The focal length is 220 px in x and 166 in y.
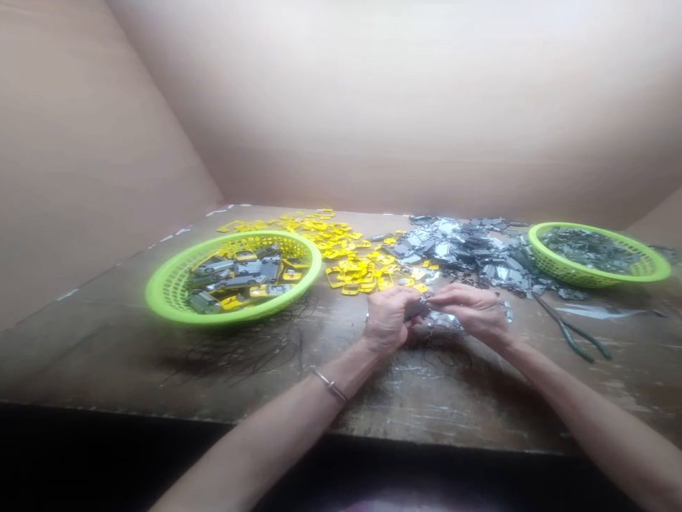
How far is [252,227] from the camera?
611 mm

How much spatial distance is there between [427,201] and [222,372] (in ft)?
2.03

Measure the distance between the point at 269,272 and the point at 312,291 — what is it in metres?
0.08

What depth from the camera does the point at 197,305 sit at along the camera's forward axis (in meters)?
0.36

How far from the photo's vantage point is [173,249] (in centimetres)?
59.3

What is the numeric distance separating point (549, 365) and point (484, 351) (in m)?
0.09

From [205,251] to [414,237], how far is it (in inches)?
15.39

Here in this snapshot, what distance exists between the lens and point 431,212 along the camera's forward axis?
617 mm

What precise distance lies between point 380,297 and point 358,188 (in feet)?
1.54

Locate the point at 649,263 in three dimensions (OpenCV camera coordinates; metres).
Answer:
(0.567, 0.020, 0.302)

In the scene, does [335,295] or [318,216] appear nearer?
[335,295]

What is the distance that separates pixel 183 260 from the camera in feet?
1.35

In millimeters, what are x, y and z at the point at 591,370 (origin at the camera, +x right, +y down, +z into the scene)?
(331, 204, 235)

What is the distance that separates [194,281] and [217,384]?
192 millimetres

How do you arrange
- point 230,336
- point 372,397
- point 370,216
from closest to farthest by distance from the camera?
point 372,397 → point 230,336 → point 370,216

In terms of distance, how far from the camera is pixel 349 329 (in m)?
0.34

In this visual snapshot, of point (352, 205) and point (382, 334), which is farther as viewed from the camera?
point (352, 205)

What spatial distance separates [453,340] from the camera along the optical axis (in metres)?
0.30

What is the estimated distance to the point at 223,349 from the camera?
346 millimetres

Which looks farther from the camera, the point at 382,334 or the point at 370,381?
the point at 370,381

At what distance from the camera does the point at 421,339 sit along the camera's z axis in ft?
1.02

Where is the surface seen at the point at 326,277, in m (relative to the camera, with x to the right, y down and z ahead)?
(-0.024, 0.054, 0.441)

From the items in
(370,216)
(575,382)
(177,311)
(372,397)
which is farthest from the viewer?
(370,216)
